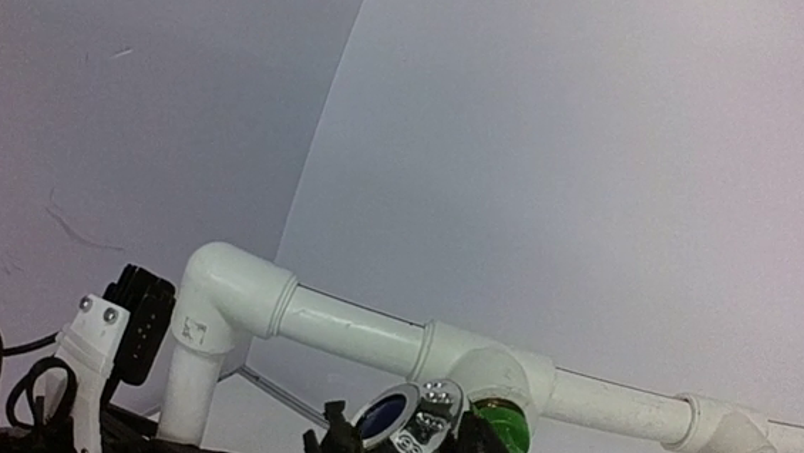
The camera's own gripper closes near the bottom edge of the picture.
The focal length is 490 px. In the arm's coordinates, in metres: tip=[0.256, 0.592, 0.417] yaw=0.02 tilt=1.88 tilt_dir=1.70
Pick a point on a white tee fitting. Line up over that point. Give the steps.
White tee fitting: at (726, 435)
Spot straight below the gripper: (418, 440)
Offset right in the picture ≈ 0.186 m
Offset up in the picture ≈ 0.093 m
Picture right, in the arm's axes = (cos(yaw), sin(yaw)) = (cos(0.02), sin(0.02)) = (1.000, 0.020)
Picture up, in the arm's axes = (-sin(yaw), cos(yaw)) = (-0.020, 1.000)
Move = offset right × picture right + offset up × picture up = 0.186 × (1.000, 0.020) + 0.093 × (-0.020, 1.000) = (0.184, 0.097) m
Goal = tip + move = (0.256, 0.592) + (0.184, 0.097) = (0.440, 0.689) m
Distance to move = √(0.184² + 0.097²) = 0.208 m
Lined up before the move (within 0.02 m)? 0.208 ≥ 0.02, so no
